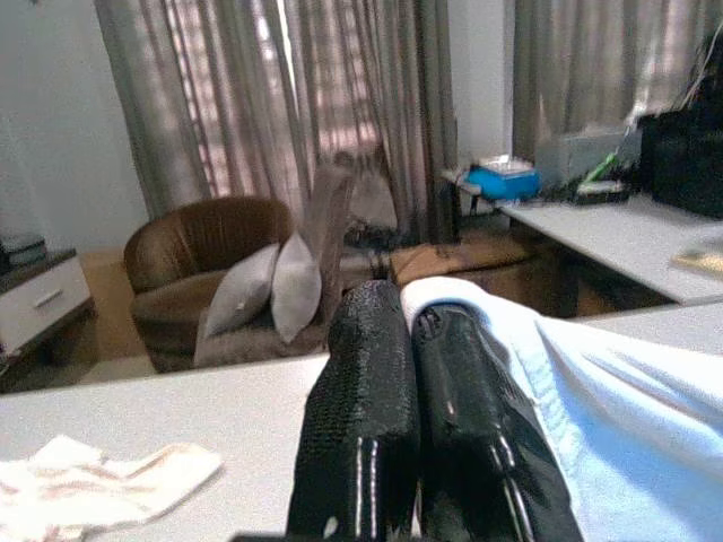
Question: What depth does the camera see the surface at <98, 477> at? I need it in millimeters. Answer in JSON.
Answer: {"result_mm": 498}

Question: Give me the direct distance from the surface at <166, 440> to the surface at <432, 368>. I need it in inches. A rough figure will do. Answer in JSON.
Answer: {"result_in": 23}

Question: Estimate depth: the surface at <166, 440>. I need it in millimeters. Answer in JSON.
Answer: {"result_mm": 568}

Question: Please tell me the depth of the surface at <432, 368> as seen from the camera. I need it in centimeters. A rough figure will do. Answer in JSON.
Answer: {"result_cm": 7}

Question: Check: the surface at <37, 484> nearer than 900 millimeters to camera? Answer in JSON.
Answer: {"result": true}

